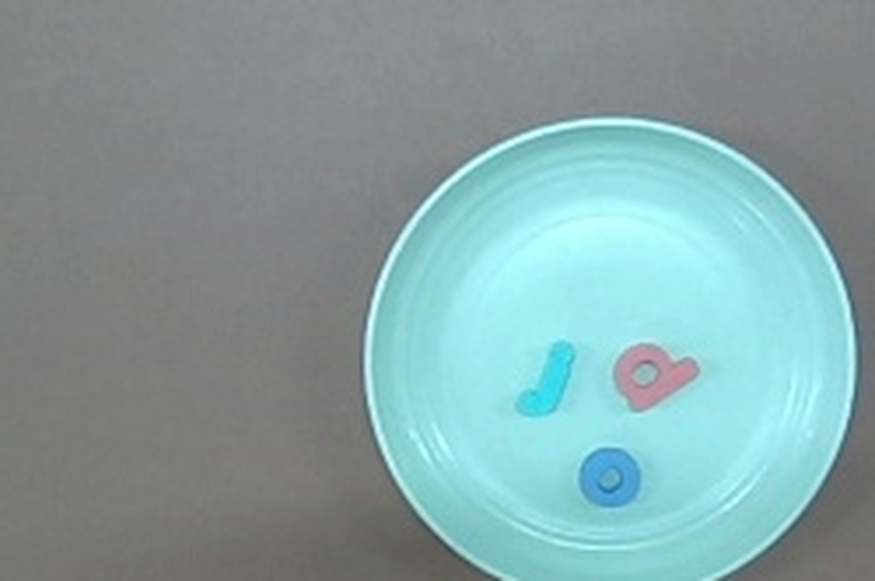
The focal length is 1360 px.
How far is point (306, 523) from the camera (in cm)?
58.0
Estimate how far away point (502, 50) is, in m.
0.553
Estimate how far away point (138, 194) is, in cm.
55.8
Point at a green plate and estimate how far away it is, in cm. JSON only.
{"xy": [600, 253], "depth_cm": 55.9}
